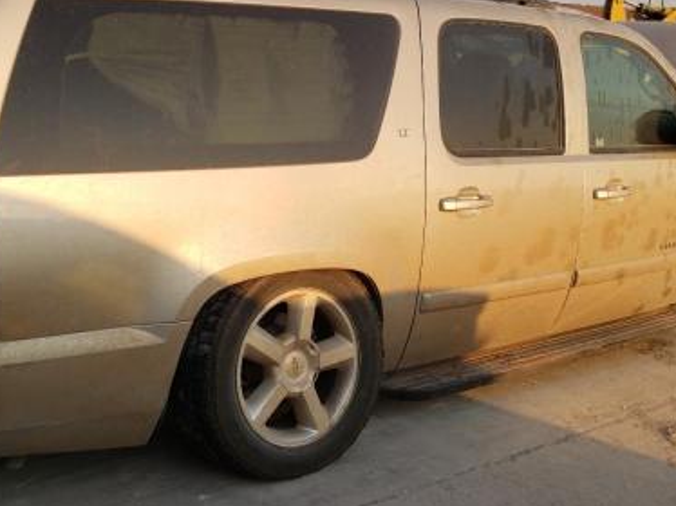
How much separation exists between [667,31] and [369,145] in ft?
12.9

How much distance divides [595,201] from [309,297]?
5.25 feet

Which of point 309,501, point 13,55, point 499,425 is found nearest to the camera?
point 13,55

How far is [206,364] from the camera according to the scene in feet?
10.9

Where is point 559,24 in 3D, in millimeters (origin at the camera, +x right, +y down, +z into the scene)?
(961, -993, 4528)

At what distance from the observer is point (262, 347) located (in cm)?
347

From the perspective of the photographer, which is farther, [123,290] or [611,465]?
[611,465]

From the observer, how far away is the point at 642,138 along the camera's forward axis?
16.0ft

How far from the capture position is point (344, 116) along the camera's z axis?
11.9ft

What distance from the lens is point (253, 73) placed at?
3426 mm

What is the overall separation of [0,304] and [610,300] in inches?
118

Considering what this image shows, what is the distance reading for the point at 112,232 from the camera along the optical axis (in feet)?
9.90

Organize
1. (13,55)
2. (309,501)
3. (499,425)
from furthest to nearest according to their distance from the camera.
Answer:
1. (499,425)
2. (309,501)
3. (13,55)

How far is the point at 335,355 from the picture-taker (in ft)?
12.1

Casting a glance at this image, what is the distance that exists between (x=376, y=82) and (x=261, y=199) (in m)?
0.70

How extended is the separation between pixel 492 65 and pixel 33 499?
2.41 meters

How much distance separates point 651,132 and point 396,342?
5.98ft

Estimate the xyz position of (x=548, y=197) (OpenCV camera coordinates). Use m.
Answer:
(0.88, -0.23, 4.31)

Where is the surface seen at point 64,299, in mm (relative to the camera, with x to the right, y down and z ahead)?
(-802, 135, 2977)

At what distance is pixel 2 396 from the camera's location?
294 cm

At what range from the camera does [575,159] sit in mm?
4452

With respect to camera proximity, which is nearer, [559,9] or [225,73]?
[225,73]
